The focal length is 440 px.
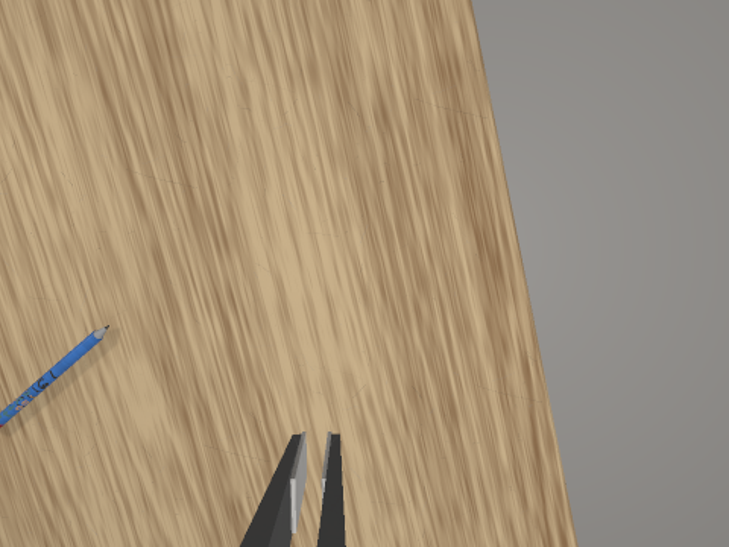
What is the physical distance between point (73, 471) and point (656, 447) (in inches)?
41.81

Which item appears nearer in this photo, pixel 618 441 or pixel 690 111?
pixel 690 111

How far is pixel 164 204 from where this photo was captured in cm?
26.8

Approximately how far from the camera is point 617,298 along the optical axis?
2.948ft

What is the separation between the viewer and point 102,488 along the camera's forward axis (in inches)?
11.31

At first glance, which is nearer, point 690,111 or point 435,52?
point 435,52

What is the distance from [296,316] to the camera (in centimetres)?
27.5

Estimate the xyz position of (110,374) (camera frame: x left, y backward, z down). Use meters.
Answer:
(0.163, -0.279, 0.065)

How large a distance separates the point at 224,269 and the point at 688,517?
116.1cm

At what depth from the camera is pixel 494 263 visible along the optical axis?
27.1cm

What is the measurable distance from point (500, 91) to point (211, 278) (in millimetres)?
775

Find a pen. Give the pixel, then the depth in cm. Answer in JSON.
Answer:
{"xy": [46, 380], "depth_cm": 27.3}

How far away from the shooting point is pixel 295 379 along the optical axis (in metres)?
0.279

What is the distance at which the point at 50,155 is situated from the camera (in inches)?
10.44

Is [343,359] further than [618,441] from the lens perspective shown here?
No

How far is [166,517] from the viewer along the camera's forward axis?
11.39 inches

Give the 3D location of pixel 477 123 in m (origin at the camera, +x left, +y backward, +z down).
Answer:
(-0.067, -0.262, -0.090)

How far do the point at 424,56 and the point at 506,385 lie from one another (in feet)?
0.679
